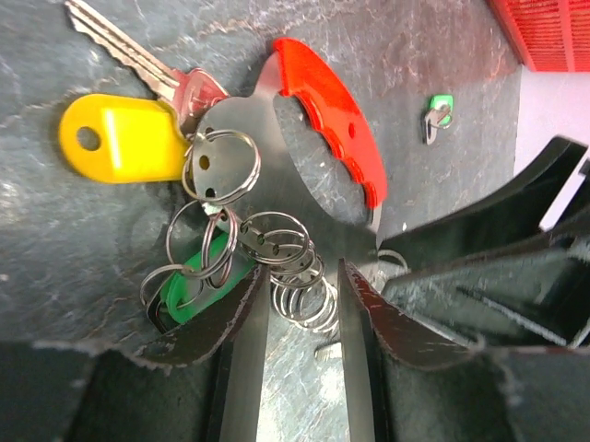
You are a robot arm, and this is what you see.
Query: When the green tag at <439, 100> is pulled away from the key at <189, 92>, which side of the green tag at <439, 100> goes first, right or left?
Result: right
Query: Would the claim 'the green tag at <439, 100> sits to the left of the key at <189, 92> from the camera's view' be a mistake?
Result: yes
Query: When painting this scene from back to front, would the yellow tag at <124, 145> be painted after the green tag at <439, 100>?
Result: yes
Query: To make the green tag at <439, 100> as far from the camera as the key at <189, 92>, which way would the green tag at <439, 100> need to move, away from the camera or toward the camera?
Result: toward the camera
